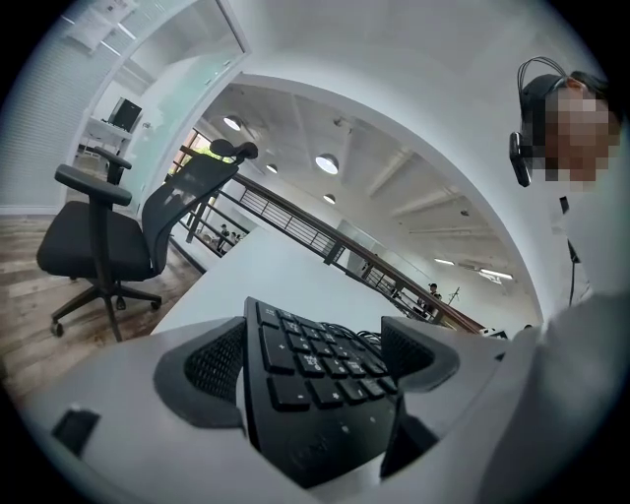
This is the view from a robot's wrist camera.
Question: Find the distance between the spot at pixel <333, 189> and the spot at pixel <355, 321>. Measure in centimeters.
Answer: 599.8 cm

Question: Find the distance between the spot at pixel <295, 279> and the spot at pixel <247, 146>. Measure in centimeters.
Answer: 65.0 cm

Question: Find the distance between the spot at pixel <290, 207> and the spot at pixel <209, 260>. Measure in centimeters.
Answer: 90.6 cm

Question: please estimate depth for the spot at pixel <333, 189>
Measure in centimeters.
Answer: 572.5 cm

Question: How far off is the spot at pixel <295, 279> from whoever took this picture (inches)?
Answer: 15.9 in

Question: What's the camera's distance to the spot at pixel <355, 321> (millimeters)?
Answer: 353 mm

